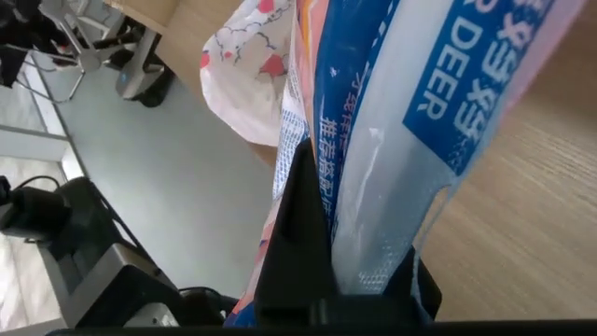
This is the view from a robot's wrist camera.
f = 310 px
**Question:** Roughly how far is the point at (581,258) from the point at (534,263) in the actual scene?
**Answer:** 3.6 cm

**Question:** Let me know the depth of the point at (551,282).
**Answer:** 28.4 cm

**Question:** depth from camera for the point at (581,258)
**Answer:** 27.7 cm

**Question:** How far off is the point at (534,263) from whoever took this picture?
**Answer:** 29.3 cm

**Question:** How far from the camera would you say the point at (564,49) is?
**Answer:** 31.2 cm

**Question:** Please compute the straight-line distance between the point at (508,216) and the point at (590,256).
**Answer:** 6.8 cm

